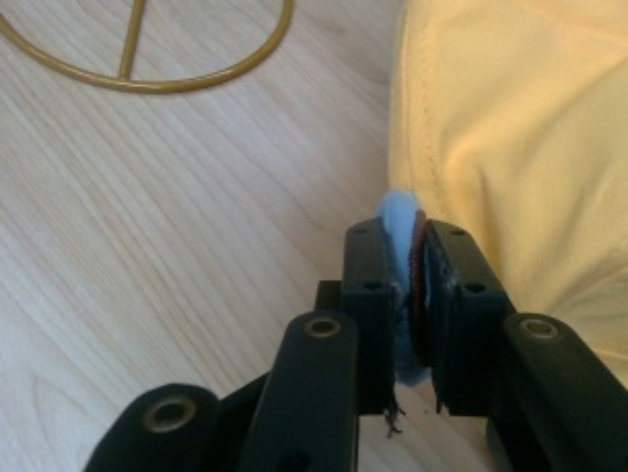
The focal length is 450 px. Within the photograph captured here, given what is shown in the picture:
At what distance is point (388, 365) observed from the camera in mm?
80

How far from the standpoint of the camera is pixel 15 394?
0.574 feet

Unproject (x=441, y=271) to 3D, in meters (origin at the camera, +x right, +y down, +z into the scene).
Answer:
(0.025, 0.007, 0.085)

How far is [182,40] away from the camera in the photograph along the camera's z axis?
0.812 ft

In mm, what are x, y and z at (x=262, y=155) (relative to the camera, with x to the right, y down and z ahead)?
(-25, -41, 231)

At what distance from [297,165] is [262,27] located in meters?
0.090

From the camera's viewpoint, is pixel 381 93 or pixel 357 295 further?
pixel 381 93

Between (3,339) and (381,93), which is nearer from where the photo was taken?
(3,339)

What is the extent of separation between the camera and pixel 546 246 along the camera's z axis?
141mm

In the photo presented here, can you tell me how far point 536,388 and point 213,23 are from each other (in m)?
0.257

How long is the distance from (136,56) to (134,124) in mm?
41

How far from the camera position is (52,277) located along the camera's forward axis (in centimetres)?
19.2

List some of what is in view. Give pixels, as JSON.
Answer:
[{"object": "yellow cap", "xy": [583, 167]}]

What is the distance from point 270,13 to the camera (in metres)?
0.266

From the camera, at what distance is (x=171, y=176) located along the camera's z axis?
218 millimetres

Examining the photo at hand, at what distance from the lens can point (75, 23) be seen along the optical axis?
9.37 inches

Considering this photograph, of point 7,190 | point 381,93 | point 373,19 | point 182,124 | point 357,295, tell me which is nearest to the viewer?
point 357,295

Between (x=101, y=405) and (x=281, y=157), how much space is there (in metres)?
0.134
